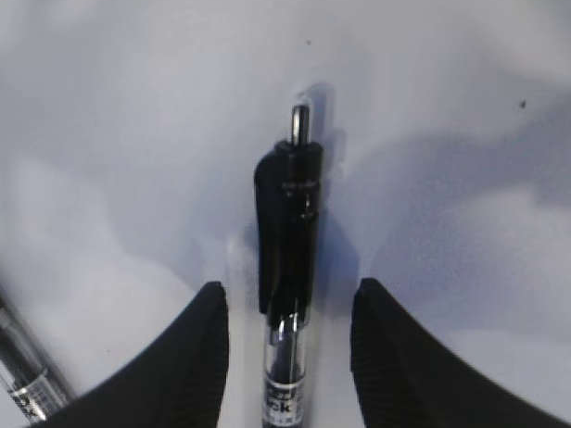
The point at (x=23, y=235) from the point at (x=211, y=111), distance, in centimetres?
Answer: 6.6 centimetres
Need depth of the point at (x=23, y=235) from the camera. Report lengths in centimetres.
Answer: 12.8 centimetres
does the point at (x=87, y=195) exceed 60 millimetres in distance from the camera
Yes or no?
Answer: yes
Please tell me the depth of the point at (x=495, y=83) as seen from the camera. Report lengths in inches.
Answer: 3.9 inches
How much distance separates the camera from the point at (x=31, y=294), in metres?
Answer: 0.136 metres
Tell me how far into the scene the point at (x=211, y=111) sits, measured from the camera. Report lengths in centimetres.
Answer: 10.9 centimetres
